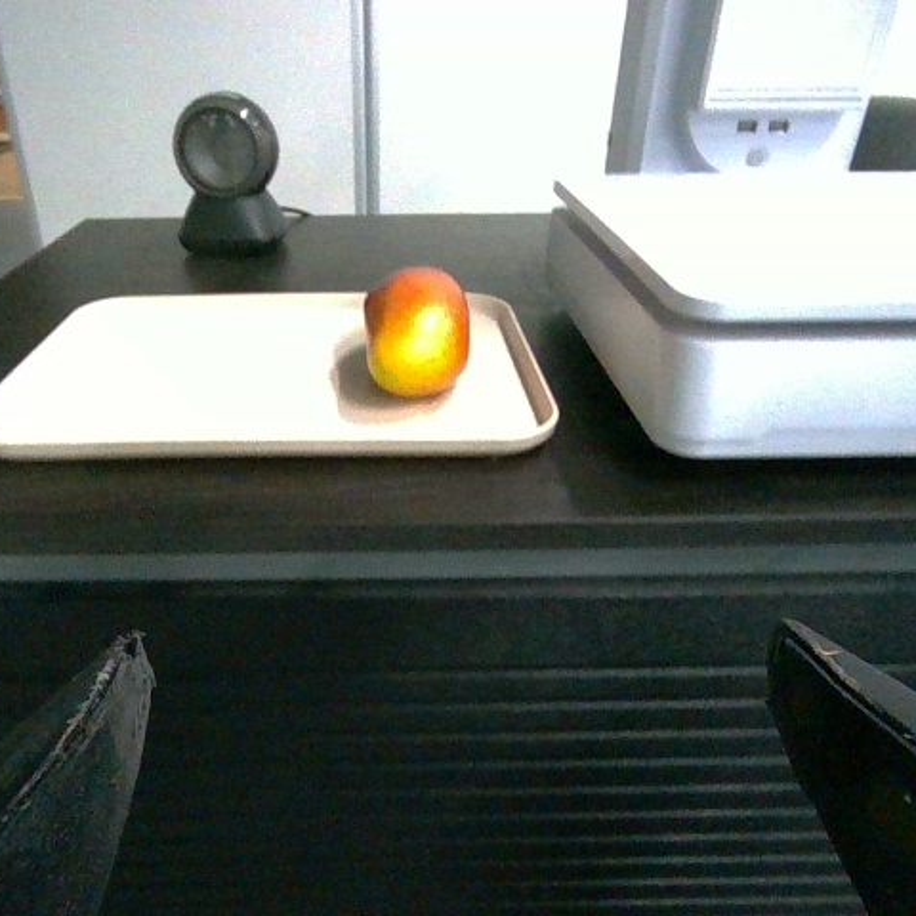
Q: How far away from the viewer does the dark red mango at (x=418, y=331) sit? A rough figure will do. Use a full sentence.
A: The dark red mango at (x=418, y=331) has a depth from the camera of 40 cm.
Q: how wide the dark red mango at (x=418, y=331) is? A rough figure will do. Use a full sentence.
A: The true width of the dark red mango at (x=418, y=331) is 6 cm.
Q: How much is the distance from the round black scanner at (x=229, y=174) to the dark red mango at (x=418, y=331)? A rough figure will do. Use a full sentence.
A: A straight line from the round black scanner at (x=229, y=174) to the dark red mango at (x=418, y=331) would be 37 cm long.
